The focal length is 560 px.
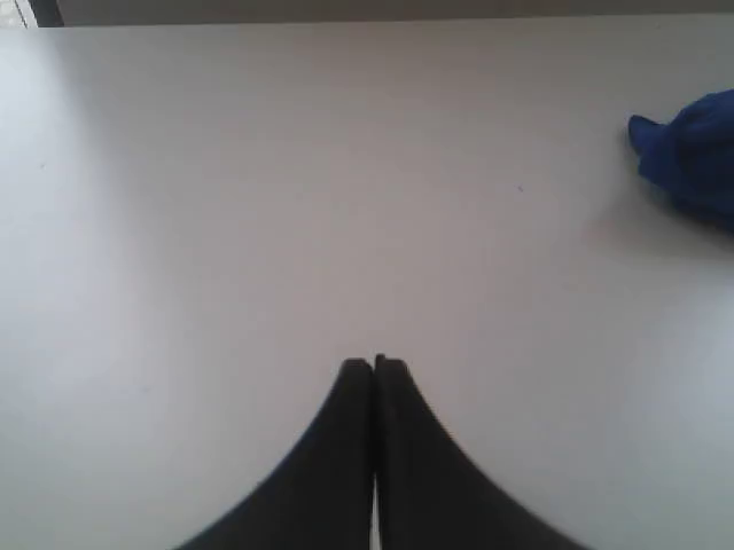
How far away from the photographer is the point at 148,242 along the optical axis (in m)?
0.360

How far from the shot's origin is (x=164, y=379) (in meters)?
0.279

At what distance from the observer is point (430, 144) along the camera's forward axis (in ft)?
1.498

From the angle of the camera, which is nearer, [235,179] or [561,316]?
[561,316]

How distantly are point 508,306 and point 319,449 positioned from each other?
0.252 metres

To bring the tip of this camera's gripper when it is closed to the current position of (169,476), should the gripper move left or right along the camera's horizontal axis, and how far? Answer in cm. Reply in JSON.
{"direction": "left", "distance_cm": 8.4}

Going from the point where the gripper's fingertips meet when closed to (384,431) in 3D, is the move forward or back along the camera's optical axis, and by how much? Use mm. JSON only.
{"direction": "back", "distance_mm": 31}

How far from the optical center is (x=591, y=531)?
0.224 m

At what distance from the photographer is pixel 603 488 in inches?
9.36

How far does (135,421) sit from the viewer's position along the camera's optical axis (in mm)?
261

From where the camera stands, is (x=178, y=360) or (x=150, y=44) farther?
(x=150, y=44)

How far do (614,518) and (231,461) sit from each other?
159mm

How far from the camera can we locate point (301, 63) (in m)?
0.581

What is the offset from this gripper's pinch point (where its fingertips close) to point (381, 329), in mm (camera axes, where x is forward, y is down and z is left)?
(185, 11, -7)

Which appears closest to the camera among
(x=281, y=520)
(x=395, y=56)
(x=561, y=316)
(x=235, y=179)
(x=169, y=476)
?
(x=281, y=520)

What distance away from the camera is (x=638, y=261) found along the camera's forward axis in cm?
34.4

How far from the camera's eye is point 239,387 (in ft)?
0.902

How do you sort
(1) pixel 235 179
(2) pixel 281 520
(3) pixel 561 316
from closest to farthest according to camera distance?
(2) pixel 281 520 → (3) pixel 561 316 → (1) pixel 235 179

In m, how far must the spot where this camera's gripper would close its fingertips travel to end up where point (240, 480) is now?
0.146

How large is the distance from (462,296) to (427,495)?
25.9 cm

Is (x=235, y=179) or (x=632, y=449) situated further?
(x=235, y=179)

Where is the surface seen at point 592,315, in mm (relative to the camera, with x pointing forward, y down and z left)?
(313, 36, -125)

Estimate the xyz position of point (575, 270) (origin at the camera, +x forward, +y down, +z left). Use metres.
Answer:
(0.340, 0.013, -0.126)

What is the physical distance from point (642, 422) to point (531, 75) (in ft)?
1.272

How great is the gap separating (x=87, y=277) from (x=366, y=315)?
0.546 ft

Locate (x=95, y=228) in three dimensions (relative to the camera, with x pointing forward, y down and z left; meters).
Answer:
(0.370, -0.014, 0.175)

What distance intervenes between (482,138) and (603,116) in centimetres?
11.2
